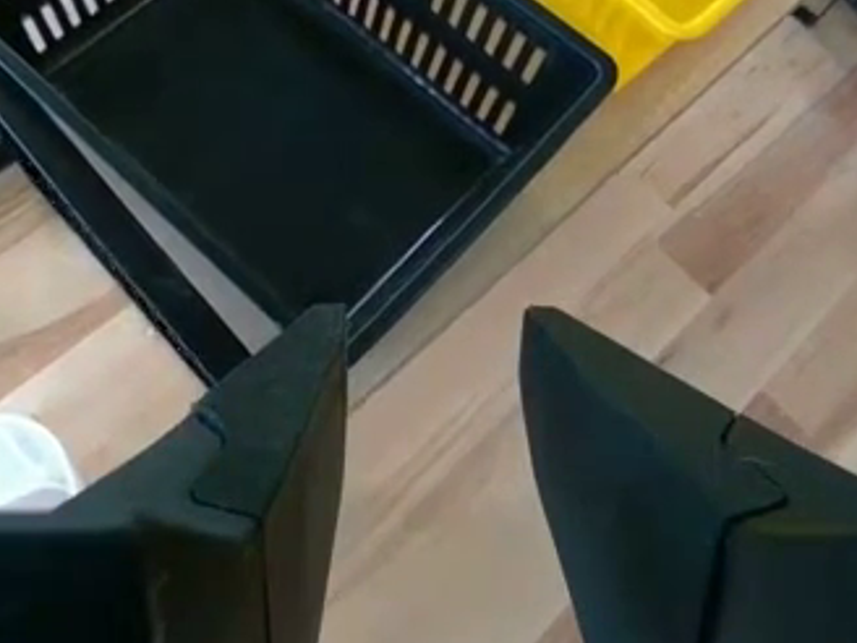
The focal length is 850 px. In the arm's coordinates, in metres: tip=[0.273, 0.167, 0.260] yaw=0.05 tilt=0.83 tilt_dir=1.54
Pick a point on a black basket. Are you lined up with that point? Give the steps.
Black basket: pixel (249, 66)
Where the gripper would land if it went straight down: (345, 550)
Offset right in the picture ≈ -0.041 m
Offset up in the picture ≈ 0.135 m
Picture right, in the arm's axes = (cos(yaw), sin(yaw)) = (cos(0.05), sin(0.05)) = (0.999, 0.050)
Picture up, in the arm's axes = (-sin(yaw), cos(yaw)) = (-0.050, 0.999)
Move = offset right · picture right + offset up · picture up = -0.041 · (0.999, 0.050) + 0.135 · (-0.050, 0.999) = (-0.048, 0.133) m
Goal = tip + move = (0.273, 0.167) + (-0.048, 0.133) = (0.225, 0.300) m
Length of the move = √((-0.048)² + 0.133²) = 0.141 m
Lined up (within 0.02 m)? 0.141 ≥ 0.02, so no
